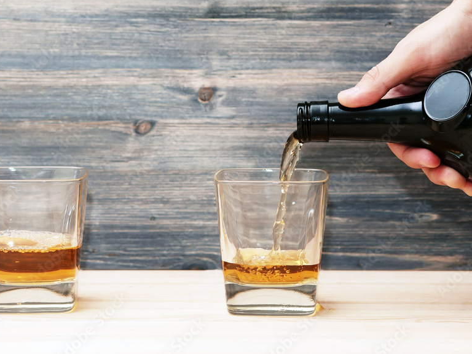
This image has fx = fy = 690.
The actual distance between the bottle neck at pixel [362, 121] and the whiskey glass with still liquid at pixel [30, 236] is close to 0.225 m.
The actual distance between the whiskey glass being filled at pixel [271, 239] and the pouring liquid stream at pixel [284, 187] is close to 0.034 m.
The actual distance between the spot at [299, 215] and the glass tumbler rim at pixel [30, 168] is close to 0.197 m.
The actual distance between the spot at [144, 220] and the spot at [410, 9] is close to 0.259 m.
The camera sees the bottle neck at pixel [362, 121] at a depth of 0.441 m.
